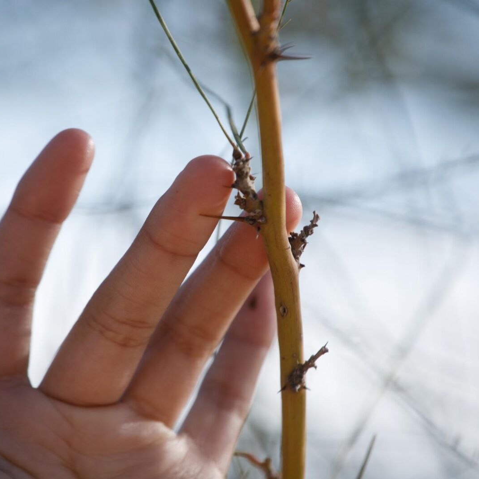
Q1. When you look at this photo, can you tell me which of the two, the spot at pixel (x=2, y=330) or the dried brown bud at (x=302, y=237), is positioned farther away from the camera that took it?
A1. The spot at pixel (x=2, y=330), it's more distant.

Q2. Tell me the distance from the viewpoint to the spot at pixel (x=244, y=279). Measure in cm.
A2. Approximately 25.7 cm.

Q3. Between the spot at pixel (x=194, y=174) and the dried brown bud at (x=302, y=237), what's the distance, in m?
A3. Around 0.049 m, point to point.

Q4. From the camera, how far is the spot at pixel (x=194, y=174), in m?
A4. Looks like 0.217 m.

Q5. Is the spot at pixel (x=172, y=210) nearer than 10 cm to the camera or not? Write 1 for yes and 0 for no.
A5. 0

